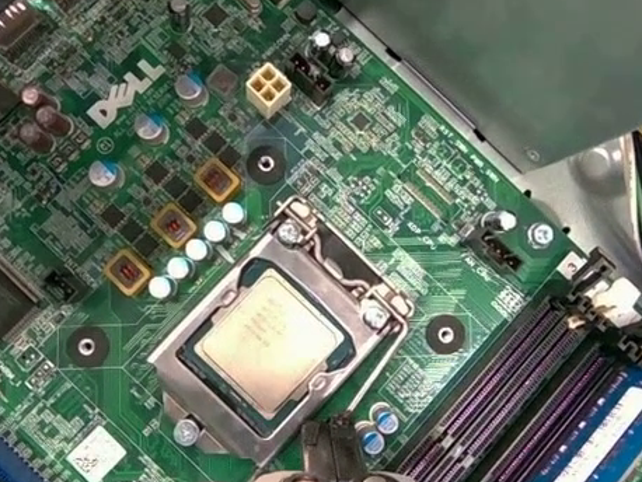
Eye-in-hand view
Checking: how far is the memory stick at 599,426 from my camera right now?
roughly 15.6 cm
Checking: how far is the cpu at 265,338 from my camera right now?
roughly 15.9 cm
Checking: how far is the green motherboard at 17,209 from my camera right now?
roughly 16.0 cm
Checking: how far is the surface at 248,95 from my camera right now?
roughly 16.5 cm
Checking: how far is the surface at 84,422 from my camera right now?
roughly 15.6 cm
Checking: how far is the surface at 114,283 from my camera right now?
roughly 16.1 cm
